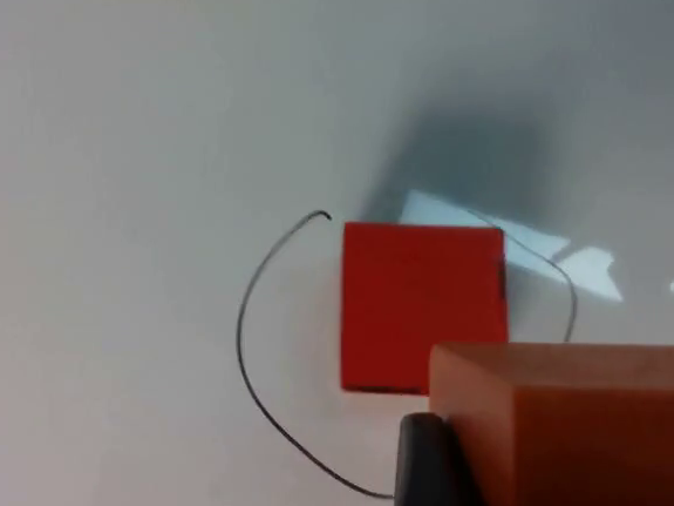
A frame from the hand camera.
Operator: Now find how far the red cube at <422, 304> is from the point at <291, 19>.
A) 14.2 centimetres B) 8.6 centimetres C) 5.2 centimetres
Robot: A)
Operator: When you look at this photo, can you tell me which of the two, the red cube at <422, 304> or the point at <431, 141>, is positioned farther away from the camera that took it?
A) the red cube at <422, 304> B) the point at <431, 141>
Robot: B)
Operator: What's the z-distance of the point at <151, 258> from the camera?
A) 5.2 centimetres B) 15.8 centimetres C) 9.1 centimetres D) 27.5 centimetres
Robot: D)
